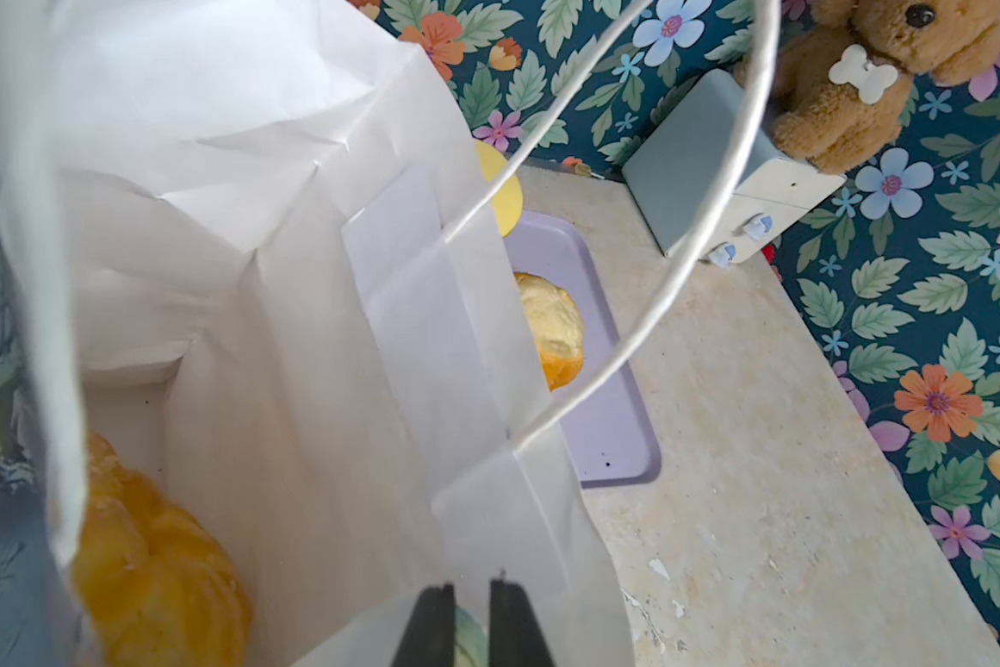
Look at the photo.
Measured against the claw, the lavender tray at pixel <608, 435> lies right.
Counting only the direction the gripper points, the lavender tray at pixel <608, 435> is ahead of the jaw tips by 13.1 inches.
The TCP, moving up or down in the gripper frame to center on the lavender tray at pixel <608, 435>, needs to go 9.8 inches down.
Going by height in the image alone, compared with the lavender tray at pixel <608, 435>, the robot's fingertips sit lower.
